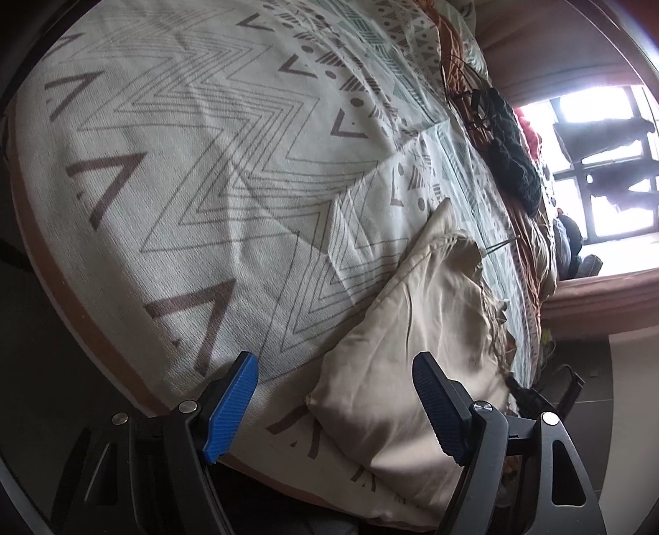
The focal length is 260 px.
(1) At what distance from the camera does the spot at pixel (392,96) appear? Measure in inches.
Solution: 12.4
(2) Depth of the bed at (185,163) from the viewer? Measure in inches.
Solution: 4.2
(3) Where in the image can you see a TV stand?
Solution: Not in frame.
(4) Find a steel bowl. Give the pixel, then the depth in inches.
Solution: No steel bowl in view.
